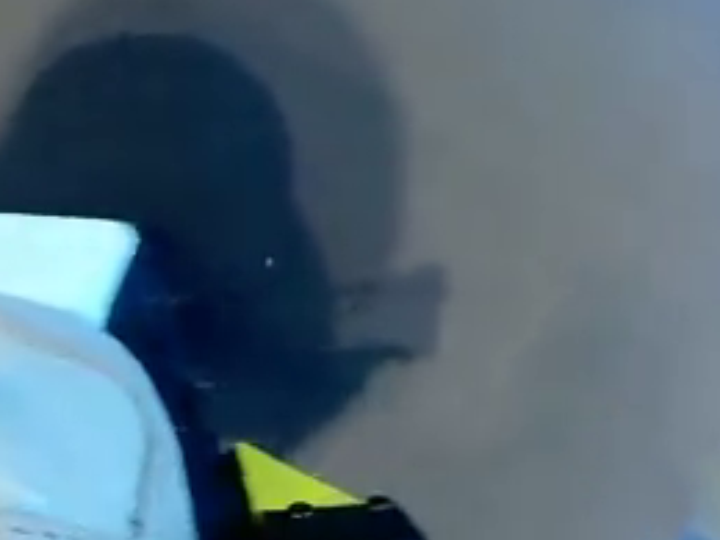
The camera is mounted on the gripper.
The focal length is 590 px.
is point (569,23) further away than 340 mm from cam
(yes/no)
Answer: no
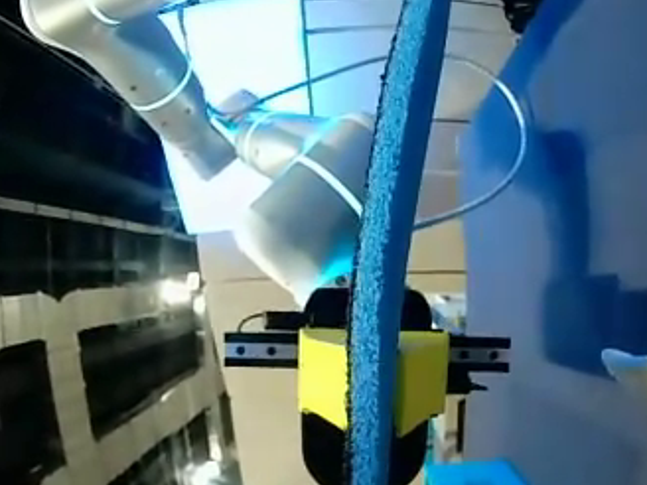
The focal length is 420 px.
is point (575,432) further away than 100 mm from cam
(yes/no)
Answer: yes
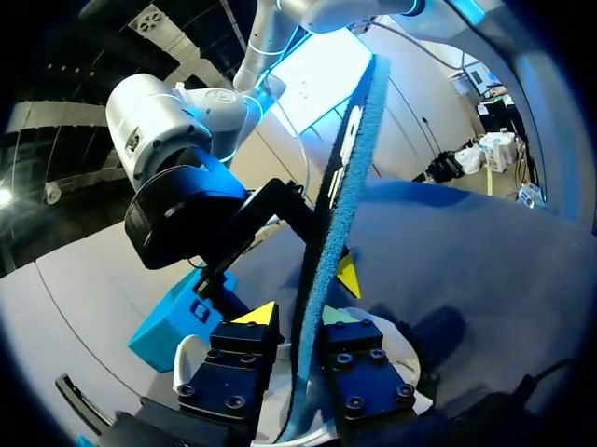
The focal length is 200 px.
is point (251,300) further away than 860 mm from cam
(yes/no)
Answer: no
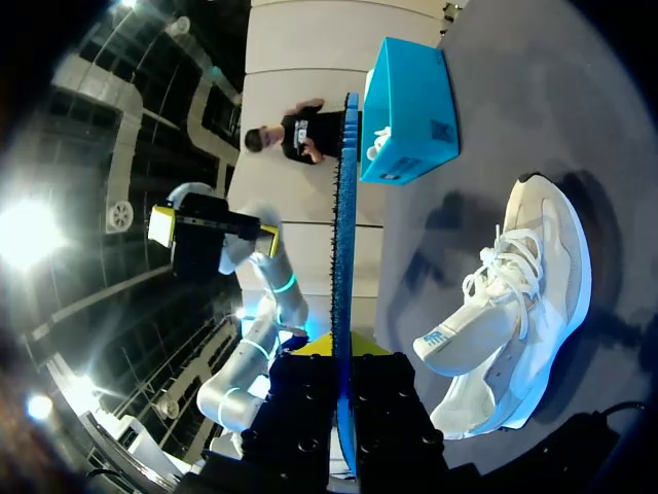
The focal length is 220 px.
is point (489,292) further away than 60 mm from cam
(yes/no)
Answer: yes
